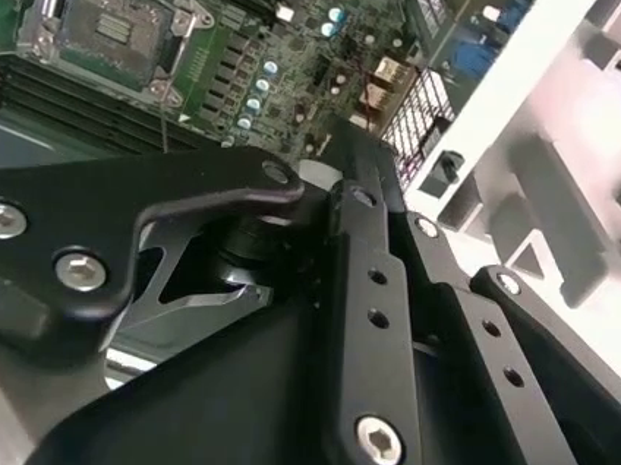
Of point <16, 138> and point <201, 377>, the more distant from the viewpoint is point <16, 138>.
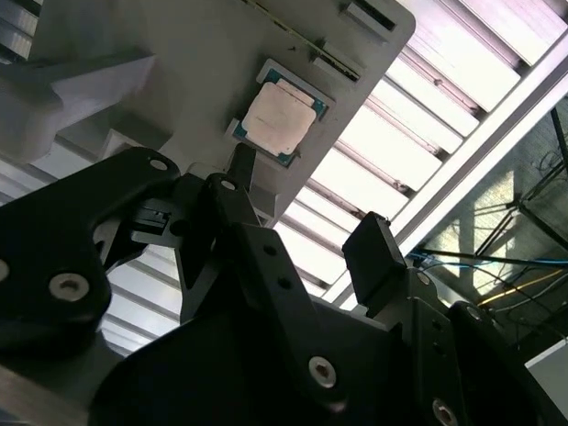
Of point <146, 86> and point <373, 338>, the more distant from the viewpoint is point <146, 86>.
